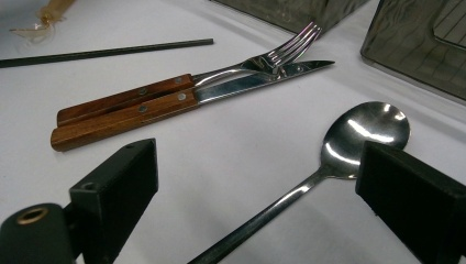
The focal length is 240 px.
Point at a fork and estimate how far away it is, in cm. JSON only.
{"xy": [266, 63], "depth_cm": 18.5}
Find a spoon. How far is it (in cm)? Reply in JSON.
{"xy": [374, 122], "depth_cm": 12.6}
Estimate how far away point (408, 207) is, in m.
0.068
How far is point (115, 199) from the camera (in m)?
0.060
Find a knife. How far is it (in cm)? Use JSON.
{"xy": [75, 134], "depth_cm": 15.1}
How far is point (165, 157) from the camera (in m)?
0.147
